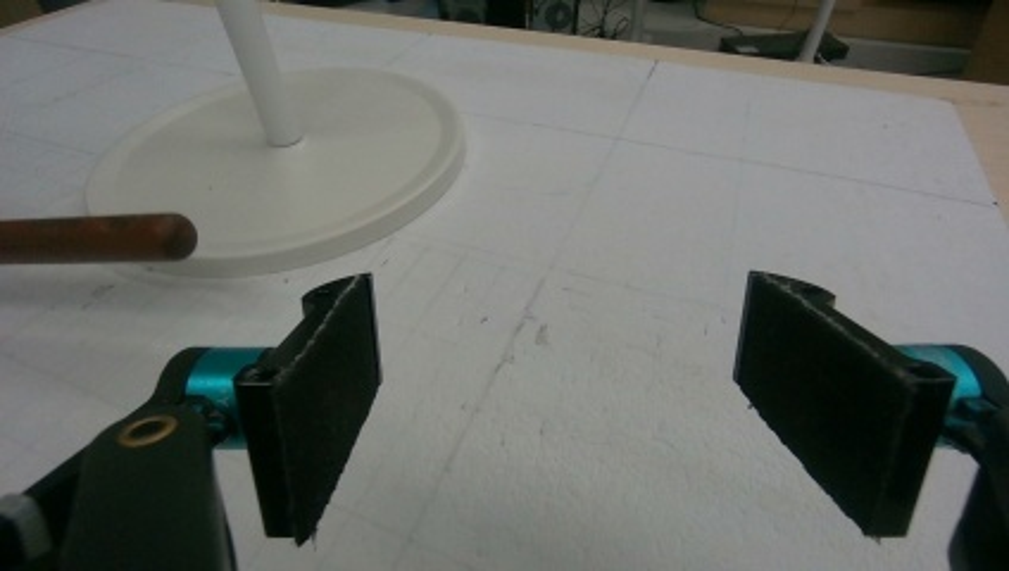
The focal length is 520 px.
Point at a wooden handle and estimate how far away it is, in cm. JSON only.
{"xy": [139, 236], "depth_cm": 17.8}
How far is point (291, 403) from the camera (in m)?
0.07
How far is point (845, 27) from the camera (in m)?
2.06
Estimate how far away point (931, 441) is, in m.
0.06
